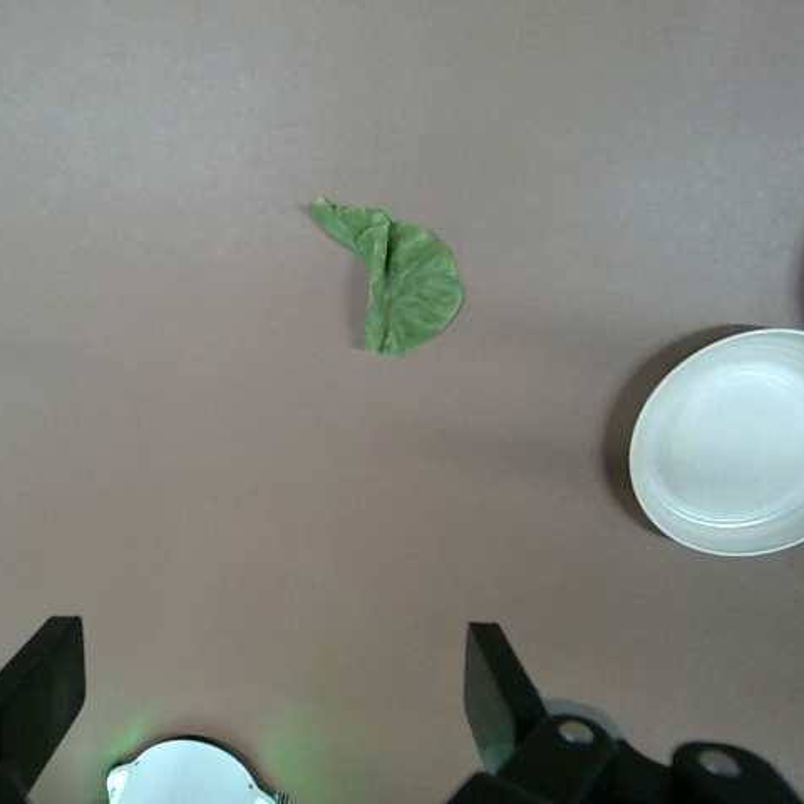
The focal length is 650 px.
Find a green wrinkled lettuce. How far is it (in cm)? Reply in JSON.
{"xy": [414, 300], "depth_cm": 53.8}
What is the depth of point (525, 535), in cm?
59.7
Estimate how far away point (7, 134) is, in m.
0.535
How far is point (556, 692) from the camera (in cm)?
64.3
